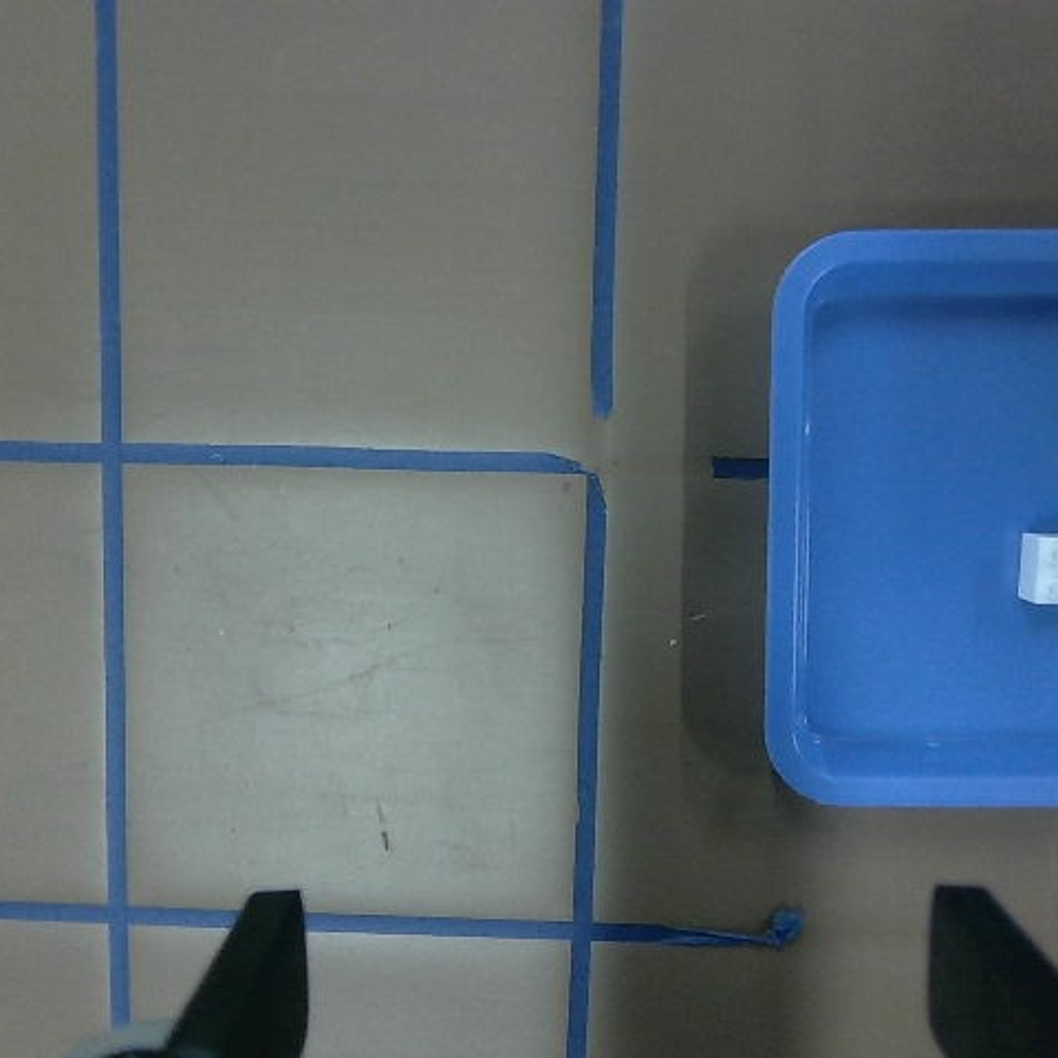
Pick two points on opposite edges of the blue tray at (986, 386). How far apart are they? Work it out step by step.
True span ≈ 26.2 cm
Edge pixels: (1003, 232), (1003, 803)
Apparent span = 803 - 232 = 571 px
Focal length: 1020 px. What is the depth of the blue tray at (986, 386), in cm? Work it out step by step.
Distance = focal length * true span / apparent span = 1020 * 26.2 / 571 = 46.8 cm
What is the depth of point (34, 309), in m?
0.501
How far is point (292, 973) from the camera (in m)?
0.138
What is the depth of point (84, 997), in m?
0.536
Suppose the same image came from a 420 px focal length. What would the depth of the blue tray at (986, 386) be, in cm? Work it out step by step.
Distance = focal length * true span / apparent span = 420 * 26.2 / 571 = 19.3 cm
